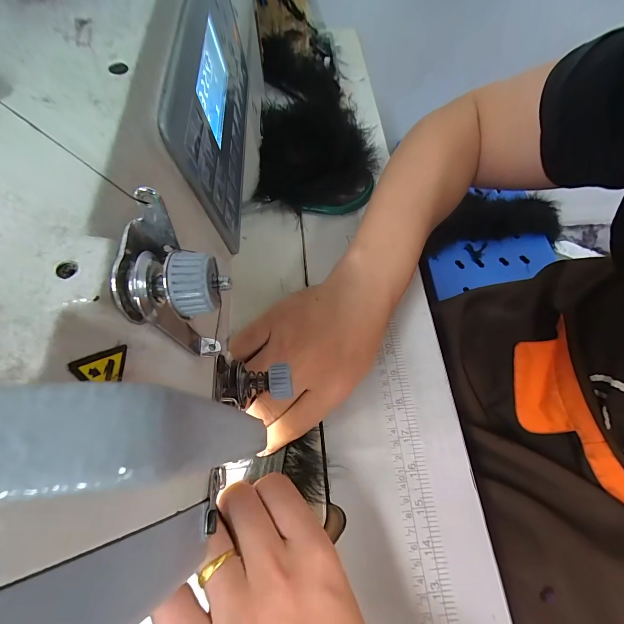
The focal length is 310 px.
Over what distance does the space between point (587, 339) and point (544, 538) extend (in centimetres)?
20.6

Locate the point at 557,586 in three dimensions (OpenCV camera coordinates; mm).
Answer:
(216, 241, 269)

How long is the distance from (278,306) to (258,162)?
18.1 centimetres

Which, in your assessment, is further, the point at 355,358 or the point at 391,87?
the point at 391,87

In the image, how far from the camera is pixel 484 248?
2.125ft

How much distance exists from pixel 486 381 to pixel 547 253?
0.433 m

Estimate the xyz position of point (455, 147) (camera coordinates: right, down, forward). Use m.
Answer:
(0.129, -0.148, 0.276)

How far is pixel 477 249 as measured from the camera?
0.646 m

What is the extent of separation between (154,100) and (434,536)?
0.990 ft

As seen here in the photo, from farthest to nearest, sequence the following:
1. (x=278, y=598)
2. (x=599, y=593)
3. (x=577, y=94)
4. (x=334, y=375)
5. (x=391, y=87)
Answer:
(x=391, y=87) → (x=599, y=593) → (x=577, y=94) → (x=334, y=375) → (x=278, y=598)

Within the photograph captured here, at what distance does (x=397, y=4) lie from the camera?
420 mm

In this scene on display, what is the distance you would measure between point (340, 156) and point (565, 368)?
0.336m

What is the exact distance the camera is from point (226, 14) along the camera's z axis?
0.553 feet

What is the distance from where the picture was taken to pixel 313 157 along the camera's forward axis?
1.062ft

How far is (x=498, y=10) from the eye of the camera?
0.684 m

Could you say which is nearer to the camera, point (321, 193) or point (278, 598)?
point (278, 598)

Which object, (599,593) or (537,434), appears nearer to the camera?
(599,593)

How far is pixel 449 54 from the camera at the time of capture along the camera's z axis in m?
0.676

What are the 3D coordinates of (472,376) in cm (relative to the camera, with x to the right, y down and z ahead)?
(20.4, 8.2, 38.8)

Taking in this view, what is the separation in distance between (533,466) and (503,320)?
174 millimetres

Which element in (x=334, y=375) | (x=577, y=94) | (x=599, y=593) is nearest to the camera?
(x=334, y=375)

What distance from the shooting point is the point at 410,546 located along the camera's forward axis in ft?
0.740

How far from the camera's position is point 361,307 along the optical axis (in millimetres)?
227
